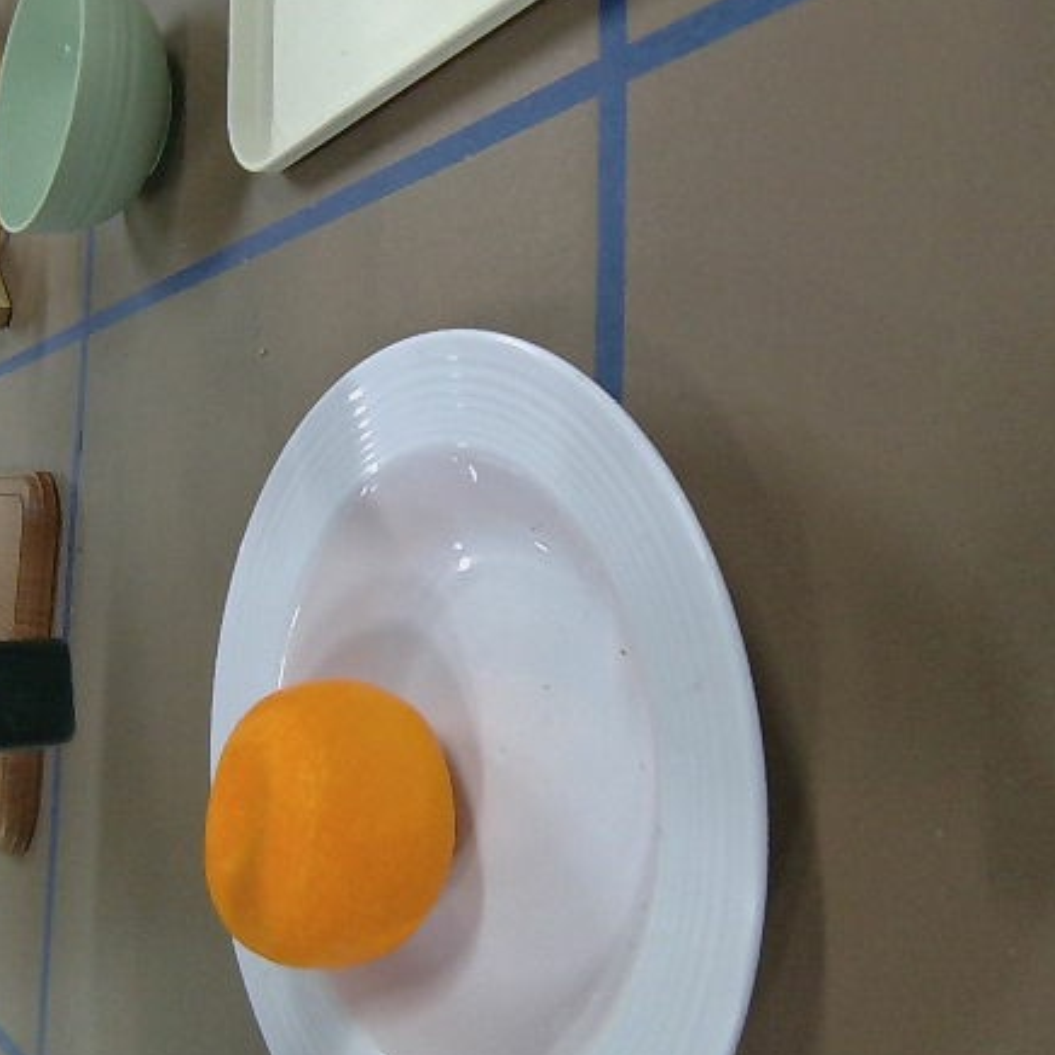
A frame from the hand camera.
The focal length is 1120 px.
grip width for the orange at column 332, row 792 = 7 cm
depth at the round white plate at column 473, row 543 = 31 cm
